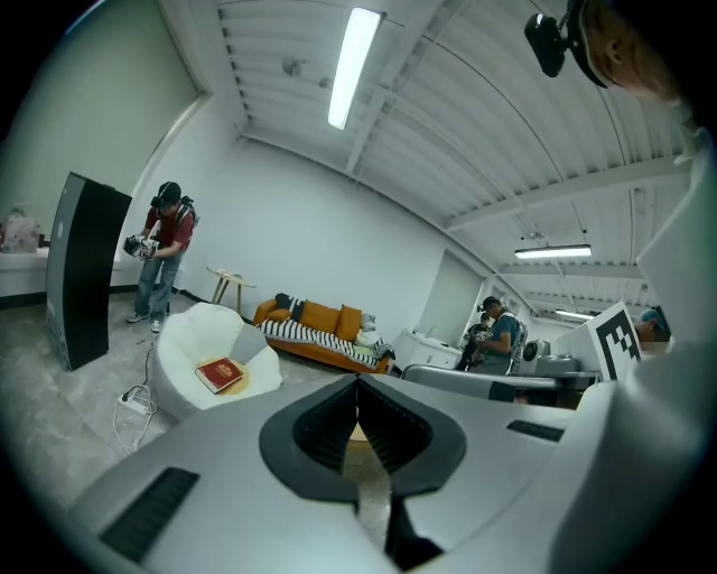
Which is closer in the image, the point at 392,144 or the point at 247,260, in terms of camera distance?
the point at 392,144

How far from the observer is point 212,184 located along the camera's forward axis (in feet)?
6.310

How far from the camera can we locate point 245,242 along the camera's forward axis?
2177 mm

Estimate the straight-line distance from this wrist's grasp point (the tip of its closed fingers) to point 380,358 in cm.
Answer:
211.0

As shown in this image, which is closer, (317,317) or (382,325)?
(317,317)

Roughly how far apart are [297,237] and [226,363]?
1.923m

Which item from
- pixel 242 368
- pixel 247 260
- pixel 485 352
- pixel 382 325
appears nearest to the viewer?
pixel 242 368

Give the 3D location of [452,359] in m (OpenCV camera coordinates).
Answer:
(1.633, 1.197, 2.567)

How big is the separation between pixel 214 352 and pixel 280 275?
4.963ft

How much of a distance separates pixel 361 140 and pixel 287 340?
8.033 feet

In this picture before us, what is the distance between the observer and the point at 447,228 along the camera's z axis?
8.698 ft

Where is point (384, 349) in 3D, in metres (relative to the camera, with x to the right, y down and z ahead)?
(0.355, 0.755, 2.060)

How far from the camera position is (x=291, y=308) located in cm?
228.2

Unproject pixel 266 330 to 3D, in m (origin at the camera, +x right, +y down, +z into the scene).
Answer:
(-0.975, 0.438, 1.678)

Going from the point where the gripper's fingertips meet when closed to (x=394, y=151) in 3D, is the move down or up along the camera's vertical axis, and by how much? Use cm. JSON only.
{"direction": "up", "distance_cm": 181.0}

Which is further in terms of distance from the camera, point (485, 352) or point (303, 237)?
point (303, 237)

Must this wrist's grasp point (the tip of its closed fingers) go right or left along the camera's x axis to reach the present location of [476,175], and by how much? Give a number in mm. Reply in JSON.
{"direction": "right", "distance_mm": 1422}

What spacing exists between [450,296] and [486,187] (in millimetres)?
2082

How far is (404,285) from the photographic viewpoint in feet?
9.188

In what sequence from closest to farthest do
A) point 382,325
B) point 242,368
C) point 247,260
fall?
point 242,368
point 247,260
point 382,325

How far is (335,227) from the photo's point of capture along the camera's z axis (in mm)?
2479

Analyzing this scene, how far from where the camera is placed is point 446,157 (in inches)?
60.43

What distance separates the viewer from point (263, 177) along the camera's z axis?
7.050 feet

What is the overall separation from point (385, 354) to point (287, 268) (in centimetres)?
180.3

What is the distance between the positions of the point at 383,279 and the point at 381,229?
824 millimetres

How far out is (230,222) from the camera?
2084 mm

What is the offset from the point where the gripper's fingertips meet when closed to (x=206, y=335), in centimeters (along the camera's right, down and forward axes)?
(-105.8, 27.1, 82.9)
